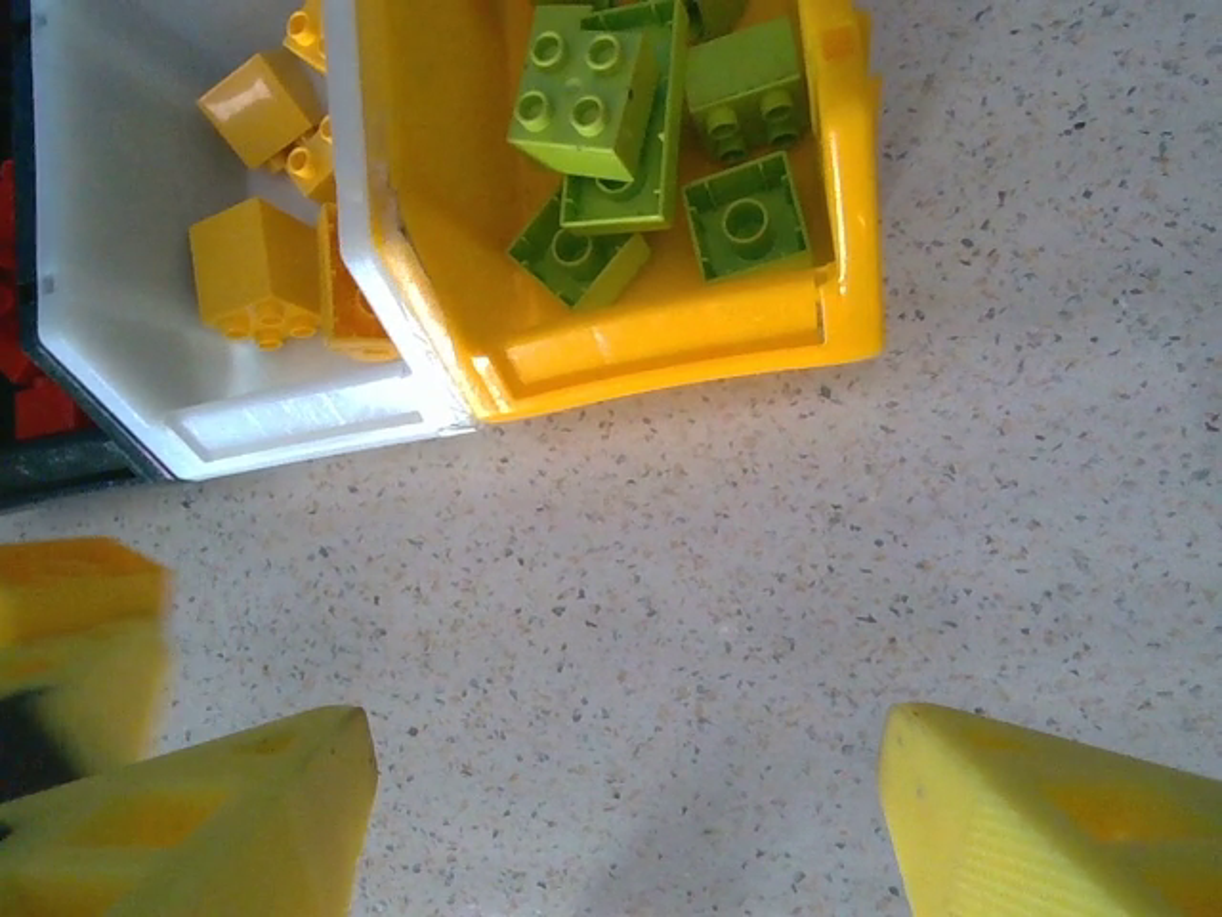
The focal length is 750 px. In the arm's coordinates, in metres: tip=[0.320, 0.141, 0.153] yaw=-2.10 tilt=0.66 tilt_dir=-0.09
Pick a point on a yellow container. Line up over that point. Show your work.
Yellow container: at (451, 191)
Going straight down, the gripper lands at: (770, 637)
Error right in the image ≈ -0.077 m
Error up in the image ≈ 0.128 m
Image right, in the arm's axes = (cos(yaw), sin(yaw)) = (cos(-2.10), sin(-2.10)) = (-0.505, -0.863)
Image up, in the arm's axes = (-sin(yaw), cos(yaw)) = (0.863, -0.505)
Move = error right · image right + error up · image up = -0.077 · (-0.505, -0.863) + 0.128 · (0.863, -0.505) = (0.149, 0.002) m
Target = tip + move = (0.320, 0.141) + (0.149, 0.002) = (0.469, 0.143) m
Length of the move = √(0.149² + 0.002²) = 0.149 m
Lined up before moving (within 0.02 m)? 0.149 ≥ 0.02, so no
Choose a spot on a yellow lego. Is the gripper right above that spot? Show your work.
Yellow lego: at (252, 253)
Going straight down, the gripper lands at: (770, 637)
Error right in the image ≈ -0.167 m
Error up in the image ≈ 0.131 m
Image right, in the arm's axes = (cos(yaw), sin(yaw)) = (cos(-2.10), sin(-2.10)) = (-0.505, -0.863)
Image up, in the arm's axes = (-sin(yaw), cos(yaw)) = (0.863, -0.505)
Move = error right · image right + error up · image up = -0.167 · (-0.505, -0.863) + 0.131 · (0.863, -0.505) = (0.197, 0.078) m
Target = tip + move = (0.320, 0.141) + (0.197, 0.078) = (0.517, 0.219) m
Length of the move = √(0.197² + 0.078²) = 0.212 m
Lined up (within 0.02 m)? 0.212 ≥ 0.02, so no
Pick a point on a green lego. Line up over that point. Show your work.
Green lego: at (745, 211)
Going straight down, the gripper lands at: (770, 637)
Error right in the image ≈ 0.002 m
Error up in the image ≈ 0.124 m
Image right, in the arm's axes = (cos(yaw), sin(yaw)) = (cos(-2.10), sin(-2.10)) = (-0.505, -0.863)
Image up, in the arm's axes = (-sin(yaw), cos(yaw)) = (0.863, -0.505)
Move = error right · image right + error up · image up = 0.002 · (-0.505, -0.863) + 0.124 · (0.863, -0.505) = (0.106, -0.064) m
Target = tip + move = (0.320, 0.141) + (0.106, -0.064) = (0.426, 0.077) m
Length of the move = √(0.106² + (-0.064)²) = 0.124 m
Lined up before moving (within 0.02 m)? 0.124 ≥ 0.02, so no
